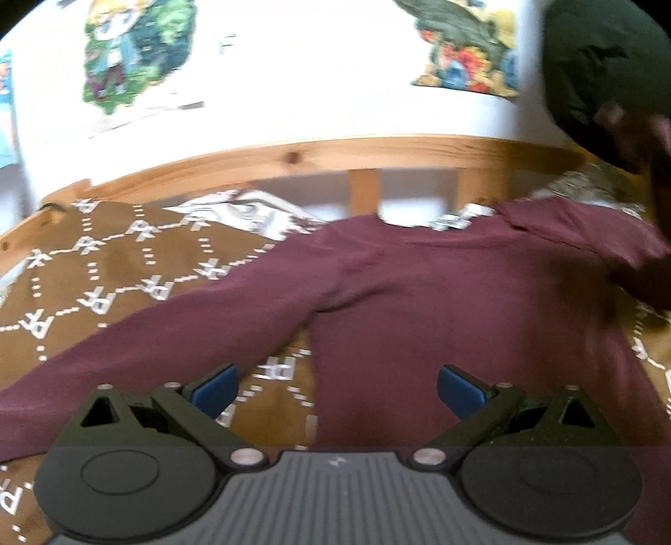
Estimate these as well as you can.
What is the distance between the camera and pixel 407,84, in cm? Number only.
44.5
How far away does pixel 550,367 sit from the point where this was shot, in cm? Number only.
23.2
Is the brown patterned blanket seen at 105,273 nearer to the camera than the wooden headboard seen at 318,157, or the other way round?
brown patterned blanket
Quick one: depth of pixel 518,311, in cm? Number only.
28.2
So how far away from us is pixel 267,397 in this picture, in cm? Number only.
25.2
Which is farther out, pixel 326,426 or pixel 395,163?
pixel 395,163
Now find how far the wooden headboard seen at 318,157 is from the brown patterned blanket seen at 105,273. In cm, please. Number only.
32.9
